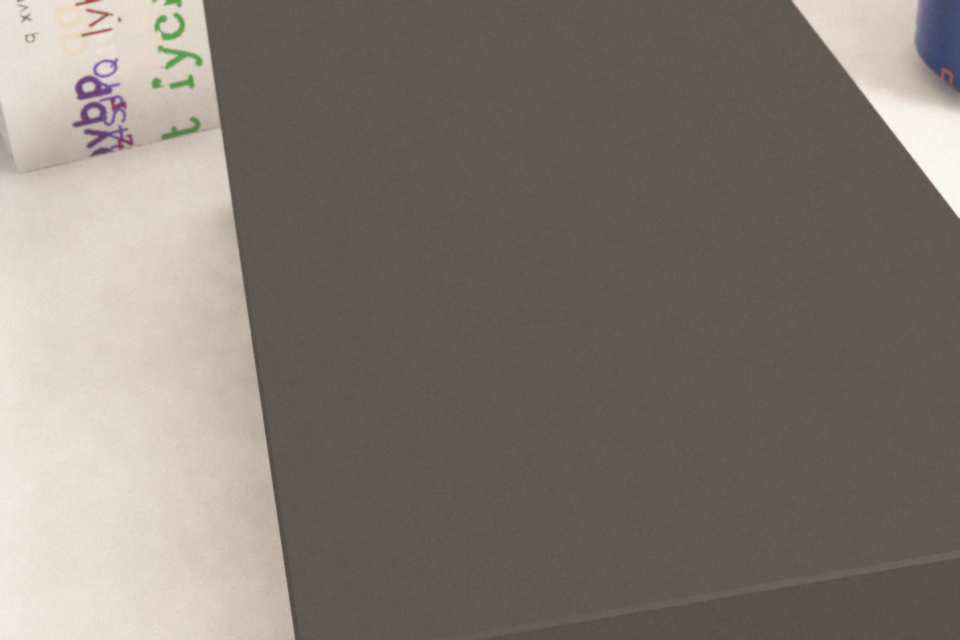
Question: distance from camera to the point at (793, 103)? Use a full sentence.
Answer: From where the picture was taken, the point at (793, 103) is about 40.9cm away.

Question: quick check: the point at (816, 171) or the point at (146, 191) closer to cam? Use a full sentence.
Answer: Of the two, the point at (816, 171) and the point at (146, 191), the one nearest the camera is the point at (816, 171).

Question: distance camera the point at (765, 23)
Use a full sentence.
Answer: The point at (765, 23) has a depth from the camera of 44.2cm.

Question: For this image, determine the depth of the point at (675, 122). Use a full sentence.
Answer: By my estimate, the point at (675, 122) is 40.4cm from the camera.

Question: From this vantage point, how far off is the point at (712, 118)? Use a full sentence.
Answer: From the viewpoint of this photo, the point at (712, 118) is 40.5cm away.

